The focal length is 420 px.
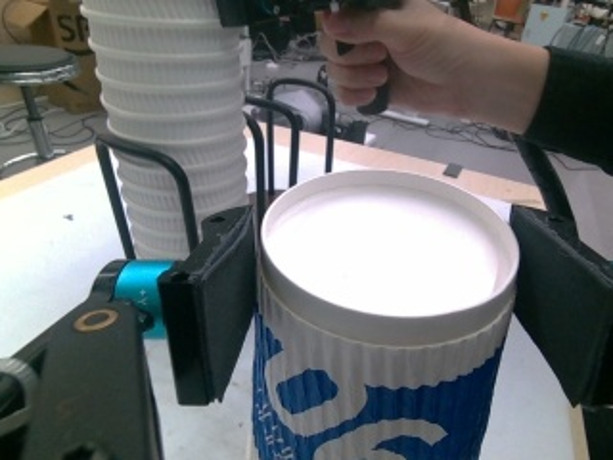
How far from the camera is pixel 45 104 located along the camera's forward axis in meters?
2.446

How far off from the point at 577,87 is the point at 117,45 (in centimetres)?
27.4

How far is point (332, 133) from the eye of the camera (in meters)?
0.371

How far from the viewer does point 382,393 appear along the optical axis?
0.256ft

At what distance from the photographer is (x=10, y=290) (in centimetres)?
32.1

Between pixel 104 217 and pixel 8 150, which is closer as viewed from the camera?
pixel 104 217

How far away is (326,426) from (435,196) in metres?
0.069

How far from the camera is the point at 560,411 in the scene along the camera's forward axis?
9.79 inches

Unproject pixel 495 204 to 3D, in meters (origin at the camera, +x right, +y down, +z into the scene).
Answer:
(0.229, -0.031, 0.485)

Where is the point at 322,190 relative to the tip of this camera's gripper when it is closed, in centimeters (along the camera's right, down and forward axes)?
(-1.5, -1.9, 0.8)

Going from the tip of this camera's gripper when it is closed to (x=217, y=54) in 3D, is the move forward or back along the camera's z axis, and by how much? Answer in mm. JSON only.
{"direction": "forward", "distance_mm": 107}

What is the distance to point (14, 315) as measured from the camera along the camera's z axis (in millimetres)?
300

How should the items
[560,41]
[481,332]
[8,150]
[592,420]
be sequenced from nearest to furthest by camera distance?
1. [481,332]
2. [592,420]
3. [8,150]
4. [560,41]

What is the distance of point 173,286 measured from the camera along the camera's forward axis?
0.239 feet

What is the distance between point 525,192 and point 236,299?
54.7 cm

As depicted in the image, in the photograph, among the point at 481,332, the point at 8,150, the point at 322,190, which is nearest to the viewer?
the point at 481,332

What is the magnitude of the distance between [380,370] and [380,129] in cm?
261.7

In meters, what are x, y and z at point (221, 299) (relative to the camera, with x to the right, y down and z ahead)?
(-0.016, 0.013, 0.080)

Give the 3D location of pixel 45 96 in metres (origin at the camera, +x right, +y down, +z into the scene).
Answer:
(-1.451, -0.744, 2.450)

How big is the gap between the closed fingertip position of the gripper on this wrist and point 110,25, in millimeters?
179

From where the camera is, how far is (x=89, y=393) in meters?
0.054

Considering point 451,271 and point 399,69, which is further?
point 399,69

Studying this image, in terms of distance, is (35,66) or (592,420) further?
(35,66)

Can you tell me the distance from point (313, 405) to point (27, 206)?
428 mm

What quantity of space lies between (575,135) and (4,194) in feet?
1.668

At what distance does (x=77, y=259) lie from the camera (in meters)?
0.353

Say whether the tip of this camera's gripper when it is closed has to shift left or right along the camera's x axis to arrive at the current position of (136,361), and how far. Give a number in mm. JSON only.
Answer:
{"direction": "left", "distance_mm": 44}
